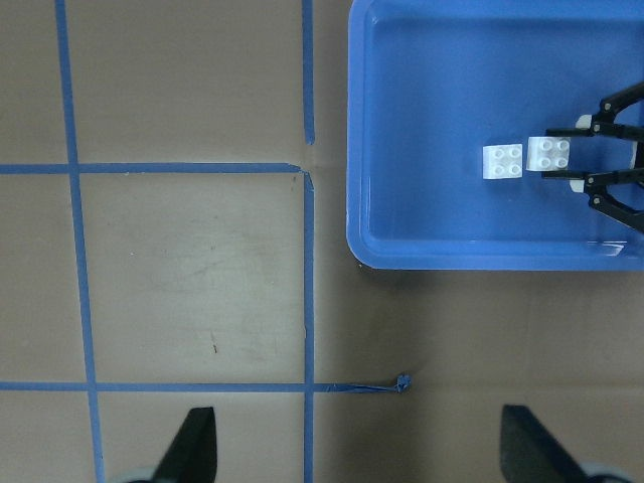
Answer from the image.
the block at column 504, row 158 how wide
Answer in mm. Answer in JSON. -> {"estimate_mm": 36}
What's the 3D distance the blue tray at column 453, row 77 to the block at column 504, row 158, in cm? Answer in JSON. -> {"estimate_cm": 9.3}
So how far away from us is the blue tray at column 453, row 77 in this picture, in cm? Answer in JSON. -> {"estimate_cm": 45.7}
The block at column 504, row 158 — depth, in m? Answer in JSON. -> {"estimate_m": 0.450}
